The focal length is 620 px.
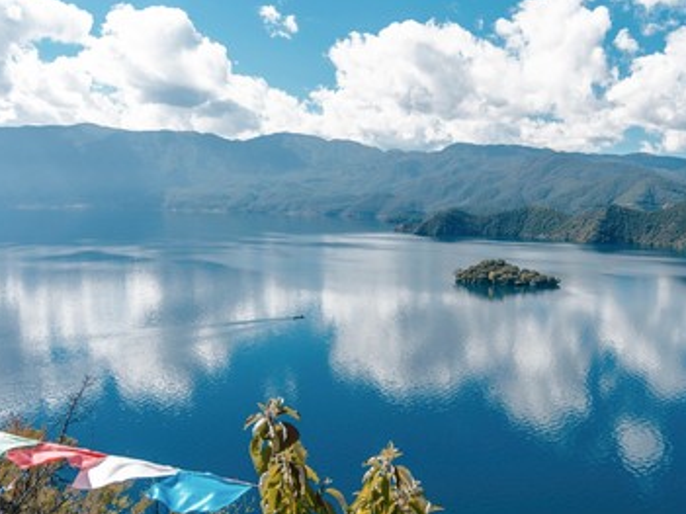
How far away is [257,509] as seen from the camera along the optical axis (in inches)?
1281

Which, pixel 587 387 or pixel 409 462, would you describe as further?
pixel 587 387

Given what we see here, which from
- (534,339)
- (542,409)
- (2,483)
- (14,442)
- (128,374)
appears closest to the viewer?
(14,442)

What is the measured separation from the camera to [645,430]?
135 feet

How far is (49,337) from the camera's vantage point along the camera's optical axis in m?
65.3

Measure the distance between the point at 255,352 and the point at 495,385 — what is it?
23.2m

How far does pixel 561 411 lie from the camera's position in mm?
44703

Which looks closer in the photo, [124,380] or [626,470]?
[626,470]

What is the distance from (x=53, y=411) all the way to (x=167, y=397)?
724 cm

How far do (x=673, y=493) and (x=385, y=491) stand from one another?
37.4m

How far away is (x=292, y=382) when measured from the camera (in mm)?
51700

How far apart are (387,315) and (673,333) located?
34786 millimetres

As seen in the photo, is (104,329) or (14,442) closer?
(14,442)

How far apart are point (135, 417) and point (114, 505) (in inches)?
851

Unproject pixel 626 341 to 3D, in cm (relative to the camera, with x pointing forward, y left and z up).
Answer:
(6474, -3196, -954)

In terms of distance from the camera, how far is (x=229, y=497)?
7.04 m

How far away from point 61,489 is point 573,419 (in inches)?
1424

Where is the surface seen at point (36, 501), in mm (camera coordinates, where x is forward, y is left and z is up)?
(13806, 6274, -5165)

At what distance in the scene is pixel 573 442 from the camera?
1548 inches

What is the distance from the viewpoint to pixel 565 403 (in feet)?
152

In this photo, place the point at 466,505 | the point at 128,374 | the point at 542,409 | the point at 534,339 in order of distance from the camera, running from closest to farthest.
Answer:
the point at 466,505
the point at 542,409
the point at 128,374
the point at 534,339

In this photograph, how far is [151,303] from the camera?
83170 millimetres

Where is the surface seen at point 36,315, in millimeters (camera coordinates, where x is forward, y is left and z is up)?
(75002, 33653, -6886)
